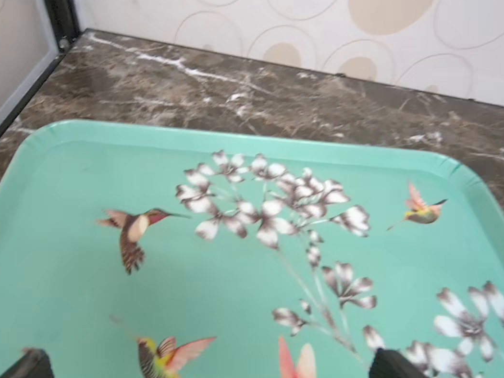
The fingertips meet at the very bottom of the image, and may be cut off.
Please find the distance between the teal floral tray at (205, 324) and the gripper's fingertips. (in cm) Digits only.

14

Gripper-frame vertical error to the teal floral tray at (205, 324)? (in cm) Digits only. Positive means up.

-10

